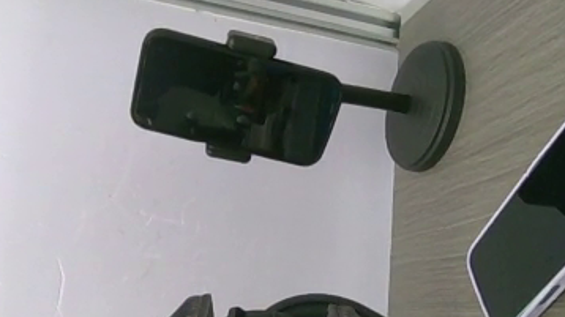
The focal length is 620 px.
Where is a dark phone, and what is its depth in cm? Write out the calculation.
Position in the image: (207, 92)
Edge pixels: (138, 74), (332, 126)
Span in pixels = √((332 - 138)² + (126 - 74)²) = 201 px
Real span ≈ 14.9 cm
Depth = focal length × real span / span in pixels = 620 × 14.9 / 201 = 46.0 cm
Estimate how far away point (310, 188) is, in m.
0.649
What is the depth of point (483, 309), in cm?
42.0
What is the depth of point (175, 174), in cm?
60.9
